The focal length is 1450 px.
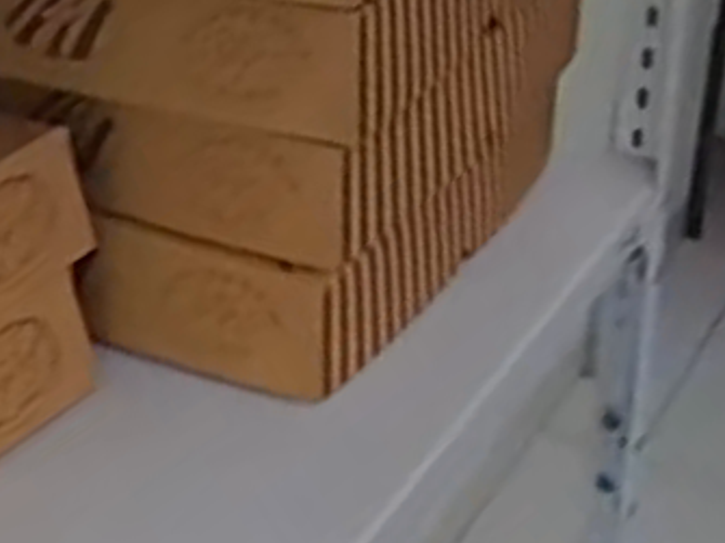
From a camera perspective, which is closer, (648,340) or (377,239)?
(377,239)

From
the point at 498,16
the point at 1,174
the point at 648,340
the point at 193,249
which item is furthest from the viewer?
the point at 648,340

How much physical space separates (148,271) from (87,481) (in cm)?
9.5

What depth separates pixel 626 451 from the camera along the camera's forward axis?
0.918m

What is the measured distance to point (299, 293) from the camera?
60.8cm

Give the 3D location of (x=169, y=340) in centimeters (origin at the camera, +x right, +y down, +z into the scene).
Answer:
(-8.4, 3.1, 63.5)

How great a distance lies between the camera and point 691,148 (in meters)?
2.596

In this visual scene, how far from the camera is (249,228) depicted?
2.025 ft

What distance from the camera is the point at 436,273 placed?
0.698 meters

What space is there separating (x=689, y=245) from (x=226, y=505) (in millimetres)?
2410

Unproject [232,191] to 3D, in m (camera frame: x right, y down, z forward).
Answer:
(-0.055, -0.034, 0.614)

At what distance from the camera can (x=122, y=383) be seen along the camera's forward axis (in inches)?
24.70

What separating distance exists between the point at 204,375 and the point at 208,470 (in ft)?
0.159

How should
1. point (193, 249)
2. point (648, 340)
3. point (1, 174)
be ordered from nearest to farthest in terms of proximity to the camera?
point (1, 174) < point (193, 249) < point (648, 340)

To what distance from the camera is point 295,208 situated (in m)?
0.602

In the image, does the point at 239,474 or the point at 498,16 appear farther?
the point at 498,16

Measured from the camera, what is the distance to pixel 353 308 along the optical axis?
630mm

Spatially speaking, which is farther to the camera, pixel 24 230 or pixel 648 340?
pixel 648 340

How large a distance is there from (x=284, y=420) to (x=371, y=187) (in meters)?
0.106

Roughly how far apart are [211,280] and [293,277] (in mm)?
38

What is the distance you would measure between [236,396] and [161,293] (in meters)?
0.060

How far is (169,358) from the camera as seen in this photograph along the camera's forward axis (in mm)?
639

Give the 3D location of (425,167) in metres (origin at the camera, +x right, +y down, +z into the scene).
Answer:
(0.030, -0.050, 0.705)
